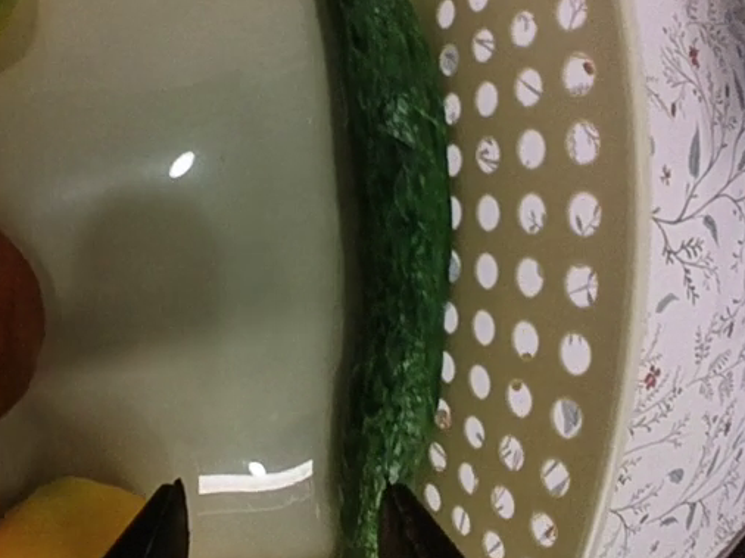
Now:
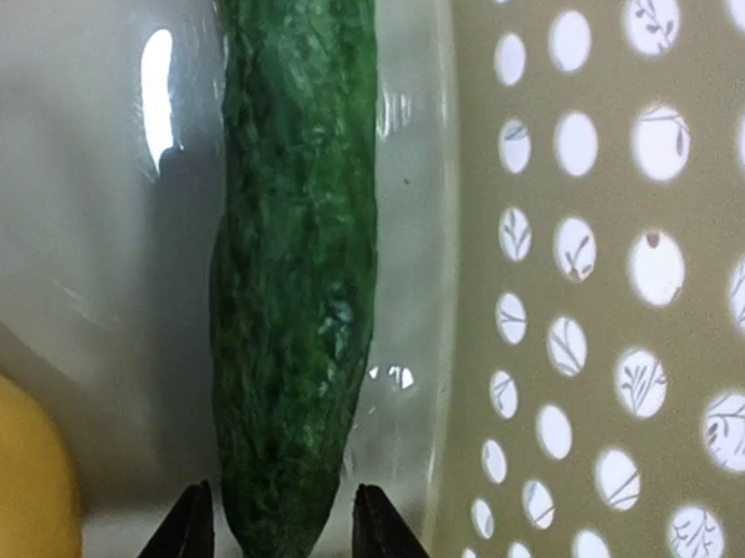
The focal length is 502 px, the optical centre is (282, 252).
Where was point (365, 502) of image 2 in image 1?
on the gripper
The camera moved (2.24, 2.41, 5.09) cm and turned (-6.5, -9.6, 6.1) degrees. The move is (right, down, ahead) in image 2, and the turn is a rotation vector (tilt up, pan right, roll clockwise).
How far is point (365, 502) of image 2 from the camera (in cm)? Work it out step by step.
Match in image 1: it moves with the camera, so can't triangulate
Depth by eye ≈ 8.4 cm
